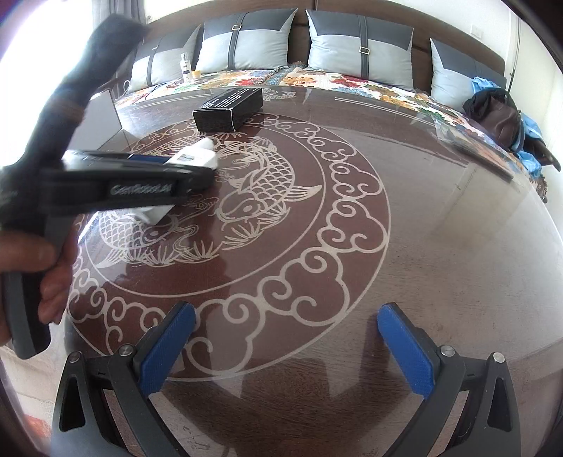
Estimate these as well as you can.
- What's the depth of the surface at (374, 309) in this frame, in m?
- 0.114m
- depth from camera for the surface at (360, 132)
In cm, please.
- 24.4cm
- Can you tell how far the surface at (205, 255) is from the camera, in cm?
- 13.6cm
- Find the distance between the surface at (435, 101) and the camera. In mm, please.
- 739mm
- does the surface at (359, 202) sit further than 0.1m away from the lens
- yes
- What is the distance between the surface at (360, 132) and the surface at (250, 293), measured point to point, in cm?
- 24.2cm
